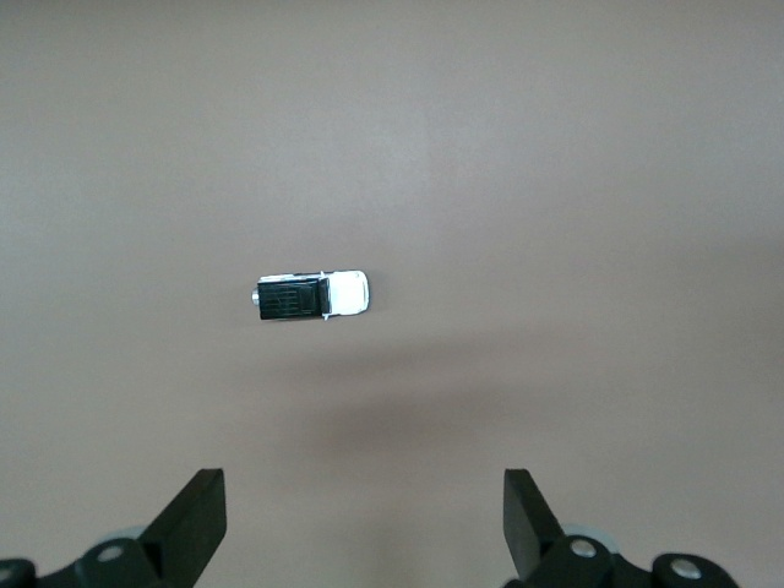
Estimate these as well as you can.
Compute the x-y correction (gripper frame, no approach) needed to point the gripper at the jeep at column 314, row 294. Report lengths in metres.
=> It's 0.083 m to the left and 0.034 m up.
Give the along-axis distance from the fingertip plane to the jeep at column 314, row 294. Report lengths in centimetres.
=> Something like 38.0 cm.
